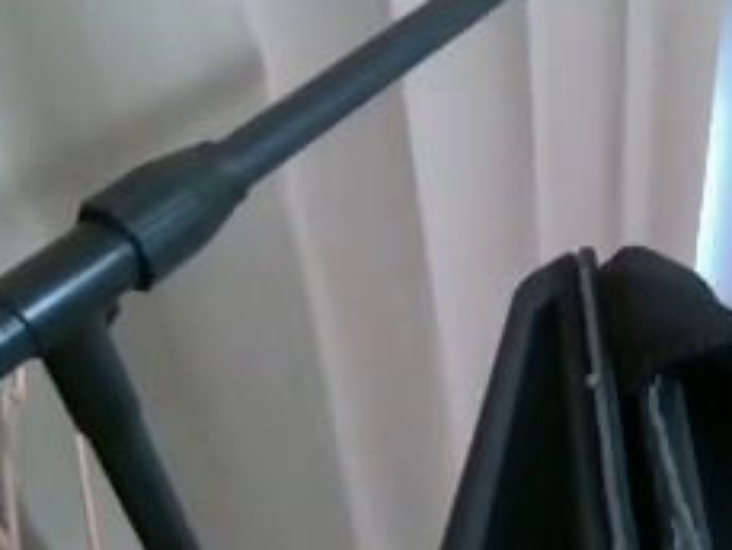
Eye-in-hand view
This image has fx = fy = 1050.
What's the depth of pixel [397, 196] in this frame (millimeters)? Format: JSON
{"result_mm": 842}
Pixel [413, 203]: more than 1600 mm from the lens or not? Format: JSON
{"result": false}
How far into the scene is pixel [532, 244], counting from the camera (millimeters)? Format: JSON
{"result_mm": 1064}
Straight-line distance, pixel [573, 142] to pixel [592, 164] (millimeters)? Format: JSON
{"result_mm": 73}
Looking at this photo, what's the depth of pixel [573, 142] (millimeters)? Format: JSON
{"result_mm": 1059}
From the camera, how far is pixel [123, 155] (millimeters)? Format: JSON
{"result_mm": 638}
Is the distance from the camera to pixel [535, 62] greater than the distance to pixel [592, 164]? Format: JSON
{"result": false}
